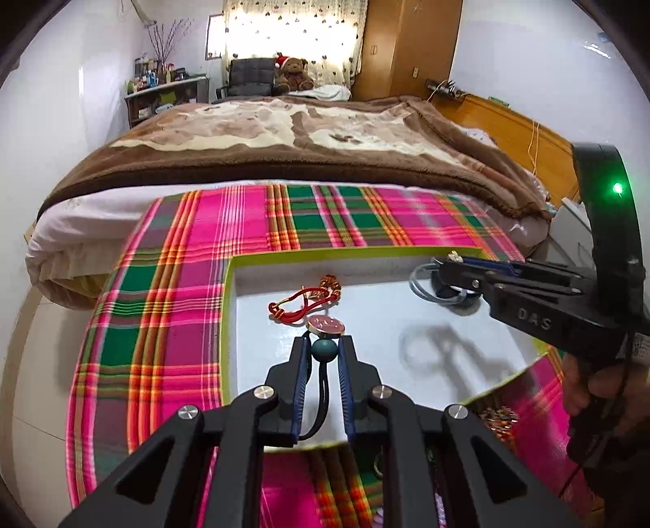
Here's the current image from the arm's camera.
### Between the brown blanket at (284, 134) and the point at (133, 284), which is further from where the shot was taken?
the brown blanket at (284, 134)

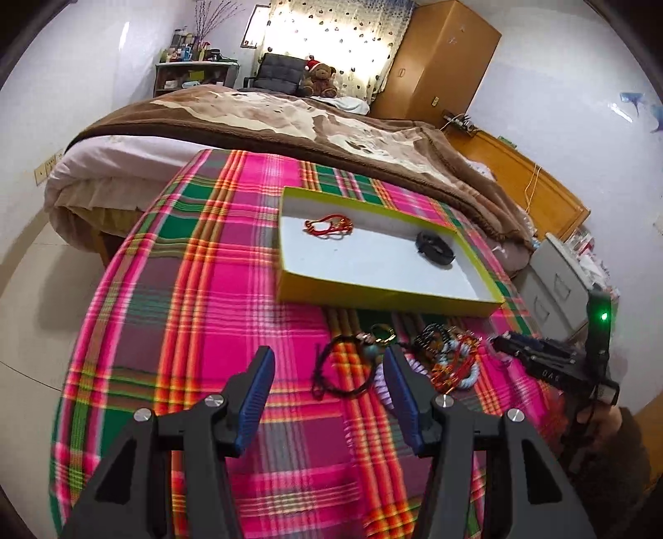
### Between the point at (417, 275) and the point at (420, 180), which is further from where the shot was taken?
the point at (420, 180)

